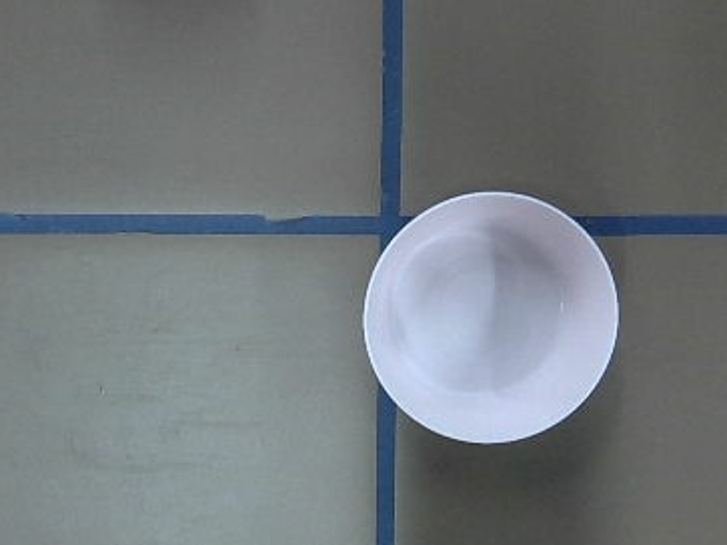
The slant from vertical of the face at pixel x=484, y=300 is 88 degrees.
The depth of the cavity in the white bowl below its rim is 1.5 inches.
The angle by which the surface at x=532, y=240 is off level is 53 degrees.
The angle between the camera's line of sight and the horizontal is 85 degrees.
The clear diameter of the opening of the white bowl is 4.3 inches.
